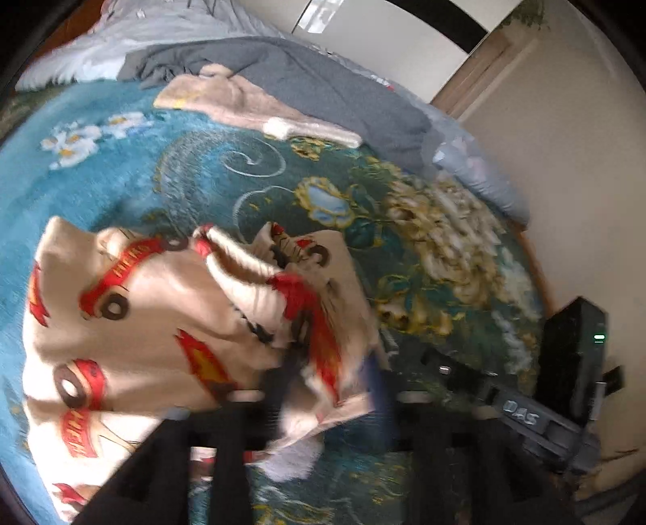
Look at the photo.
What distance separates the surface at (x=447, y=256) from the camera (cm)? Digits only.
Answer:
32.1
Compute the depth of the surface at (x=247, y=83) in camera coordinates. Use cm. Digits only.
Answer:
31.4
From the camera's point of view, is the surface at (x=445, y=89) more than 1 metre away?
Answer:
yes
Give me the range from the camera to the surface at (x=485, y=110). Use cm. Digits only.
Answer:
131.4
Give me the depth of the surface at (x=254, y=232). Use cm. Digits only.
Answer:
20.3
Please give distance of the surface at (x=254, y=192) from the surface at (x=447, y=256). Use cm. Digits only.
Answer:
26.4
